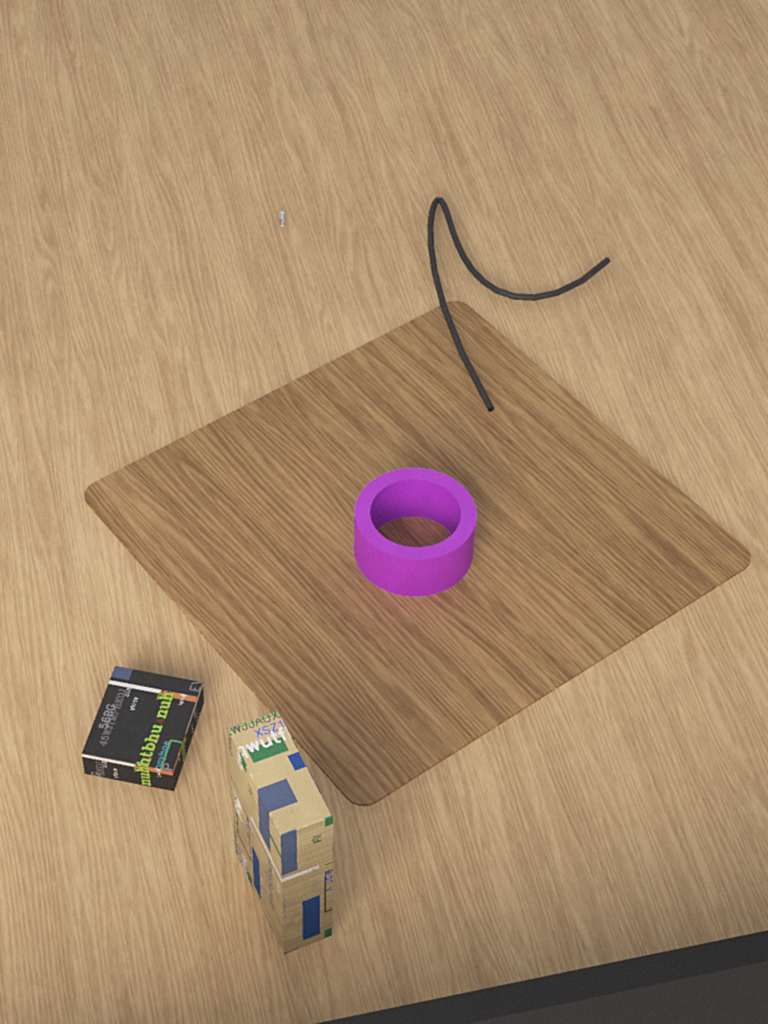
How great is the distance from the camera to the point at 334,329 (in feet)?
6.12

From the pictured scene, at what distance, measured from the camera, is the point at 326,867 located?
4.485 feet

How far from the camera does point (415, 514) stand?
170.7 centimetres

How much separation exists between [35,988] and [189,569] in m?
0.40

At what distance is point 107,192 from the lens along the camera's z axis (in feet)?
6.54

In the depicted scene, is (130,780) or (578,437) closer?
(130,780)

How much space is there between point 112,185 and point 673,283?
22.48 inches

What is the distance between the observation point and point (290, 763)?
1.35m

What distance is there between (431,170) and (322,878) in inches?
35.18

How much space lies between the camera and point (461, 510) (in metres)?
1.65

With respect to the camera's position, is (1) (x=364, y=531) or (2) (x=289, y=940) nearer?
(2) (x=289, y=940)

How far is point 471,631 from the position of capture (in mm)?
1627

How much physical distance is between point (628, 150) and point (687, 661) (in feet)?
2.18

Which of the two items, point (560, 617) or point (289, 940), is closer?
point (289, 940)

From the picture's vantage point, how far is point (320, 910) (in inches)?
55.38

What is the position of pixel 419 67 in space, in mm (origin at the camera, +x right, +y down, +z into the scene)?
(38, -481, 2143)

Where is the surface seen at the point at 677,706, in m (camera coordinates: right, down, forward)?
(0.235, 0.156, 1.585)
